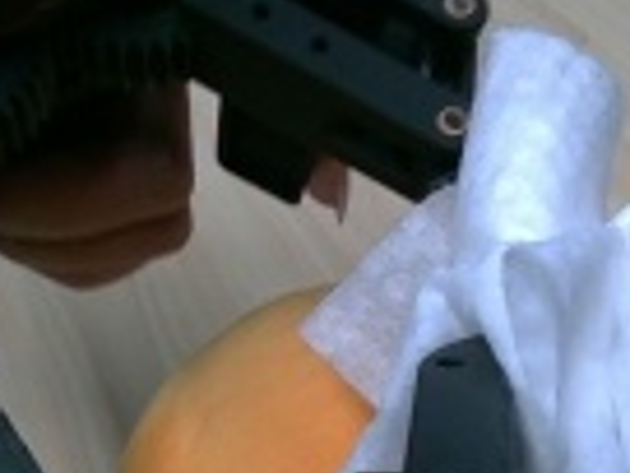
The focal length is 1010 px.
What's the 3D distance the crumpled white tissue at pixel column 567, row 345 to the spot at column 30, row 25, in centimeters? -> 9.8 cm.
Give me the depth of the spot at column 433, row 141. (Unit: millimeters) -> 156 mm.
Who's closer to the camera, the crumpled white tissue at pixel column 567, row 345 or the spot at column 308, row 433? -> The crumpled white tissue at pixel column 567, row 345.
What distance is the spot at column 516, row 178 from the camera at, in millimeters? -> 105 mm.
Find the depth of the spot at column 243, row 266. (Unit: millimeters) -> 333 mm.
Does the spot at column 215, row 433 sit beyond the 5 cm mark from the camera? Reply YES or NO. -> YES.
